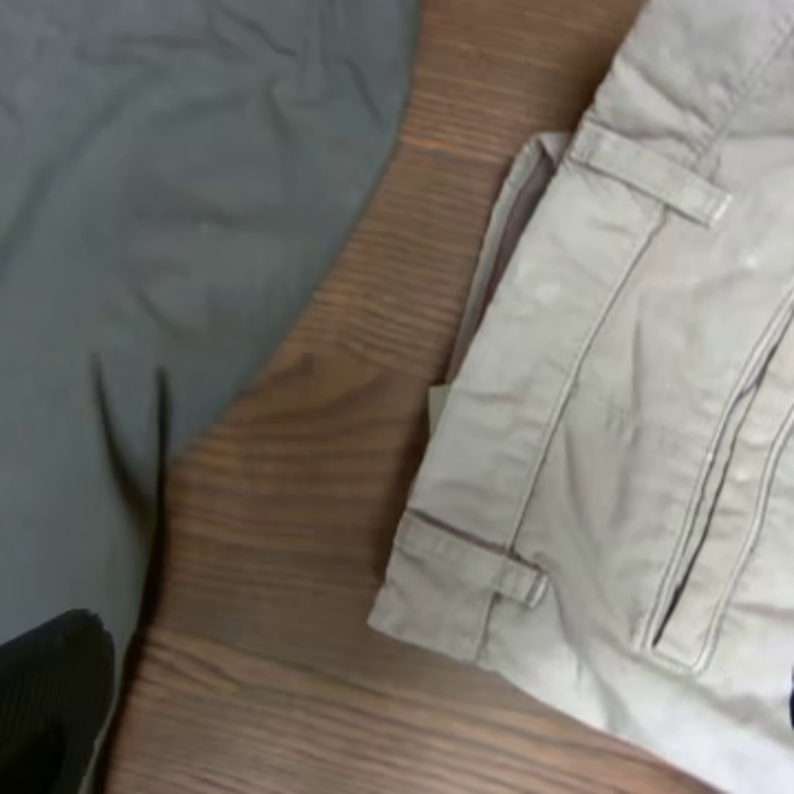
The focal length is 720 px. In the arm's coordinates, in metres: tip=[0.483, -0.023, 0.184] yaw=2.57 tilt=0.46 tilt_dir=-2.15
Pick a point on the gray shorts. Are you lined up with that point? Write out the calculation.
Gray shorts: pixel (16, 287)
Spot straight below the gripper: (455, 497)
Gap right in the image ≈ -0.157 m
Gap up in the image ≈ 0.074 m
Image right, in the arm's axes = (cos(yaw), sin(yaw)) = (cos(2.57), sin(2.57)) = (-0.841, 0.541)
Image up, in the arm's axes = (-sin(yaw), cos(yaw)) = (-0.541, -0.841)
Move = gap right * image right + gap up * image up = -0.157 * (-0.841, 0.541) + 0.074 * (-0.541, -0.841) = (0.092, -0.147) m
New position = tip + move = (0.483, -0.023) + (0.092, -0.147) = (0.575, -0.170) m
Distance to move = sqrt(0.092^2 + (-0.147)^2) = 0.173 m
Lined up (within 0.02 m)? 0.173 >= 0.02, so no
